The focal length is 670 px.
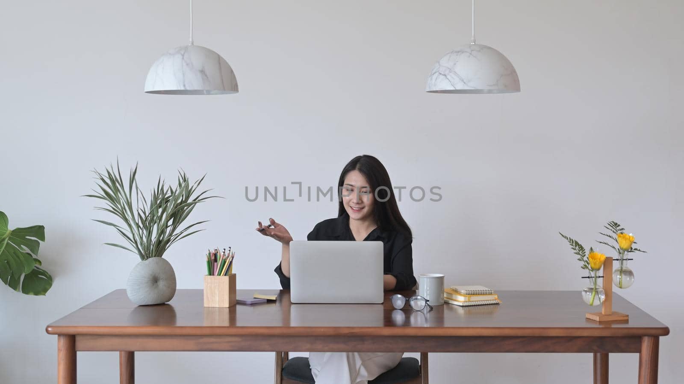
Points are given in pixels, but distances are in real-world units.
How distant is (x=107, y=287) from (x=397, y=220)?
6.20 ft

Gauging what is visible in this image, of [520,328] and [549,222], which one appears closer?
[520,328]

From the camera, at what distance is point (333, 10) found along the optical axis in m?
3.93

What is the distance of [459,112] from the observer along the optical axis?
3910 mm

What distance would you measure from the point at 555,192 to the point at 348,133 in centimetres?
126

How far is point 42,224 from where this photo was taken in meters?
3.99

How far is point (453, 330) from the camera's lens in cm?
212

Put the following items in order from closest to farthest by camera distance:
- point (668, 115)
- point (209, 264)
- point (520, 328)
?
1. point (520, 328)
2. point (209, 264)
3. point (668, 115)

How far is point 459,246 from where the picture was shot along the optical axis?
13.0 ft

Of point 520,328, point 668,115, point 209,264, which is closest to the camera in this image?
point 520,328

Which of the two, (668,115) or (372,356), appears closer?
(372,356)

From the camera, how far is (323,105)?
3934 mm

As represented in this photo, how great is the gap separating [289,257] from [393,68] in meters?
1.53

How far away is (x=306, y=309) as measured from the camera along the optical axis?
7.88 ft

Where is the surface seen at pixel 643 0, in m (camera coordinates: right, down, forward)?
(1.75, -1.11, 3.89)

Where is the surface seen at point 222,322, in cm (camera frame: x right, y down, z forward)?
(-39, 43, 220)

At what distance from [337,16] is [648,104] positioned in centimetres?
187

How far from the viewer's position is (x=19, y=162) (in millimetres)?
3982

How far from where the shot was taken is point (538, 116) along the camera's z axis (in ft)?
12.8

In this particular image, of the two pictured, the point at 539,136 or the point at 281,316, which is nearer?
the point at 281,316

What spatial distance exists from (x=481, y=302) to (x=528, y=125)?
5.60 ft

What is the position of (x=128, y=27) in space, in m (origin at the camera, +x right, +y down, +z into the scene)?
(-1.26, -0.97, 3.95)

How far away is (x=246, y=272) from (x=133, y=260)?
684 millimetres
